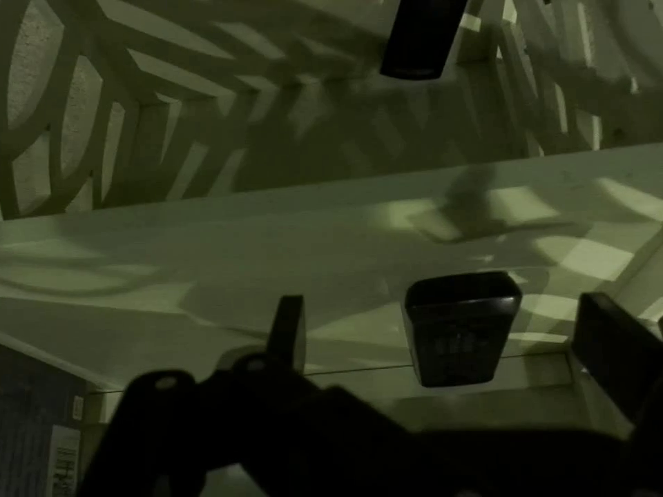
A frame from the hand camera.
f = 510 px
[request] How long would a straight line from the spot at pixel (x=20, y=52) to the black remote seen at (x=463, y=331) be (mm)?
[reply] Somewhere around 368 millimeters.
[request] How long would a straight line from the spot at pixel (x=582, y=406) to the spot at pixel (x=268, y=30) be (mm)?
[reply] Somewhere around 411 millimeters.
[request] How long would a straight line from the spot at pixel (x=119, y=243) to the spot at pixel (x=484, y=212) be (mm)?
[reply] Somewhere around 139 millimeters.
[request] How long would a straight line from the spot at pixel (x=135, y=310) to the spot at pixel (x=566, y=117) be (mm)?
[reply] Somewhere around 278 millimeters.
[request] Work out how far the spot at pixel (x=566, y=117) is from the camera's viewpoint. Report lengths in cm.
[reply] Roughly 31.5 centimeters from the viewpoint.
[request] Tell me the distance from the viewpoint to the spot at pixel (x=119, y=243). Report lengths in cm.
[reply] Depth: 19.8 centimeters.
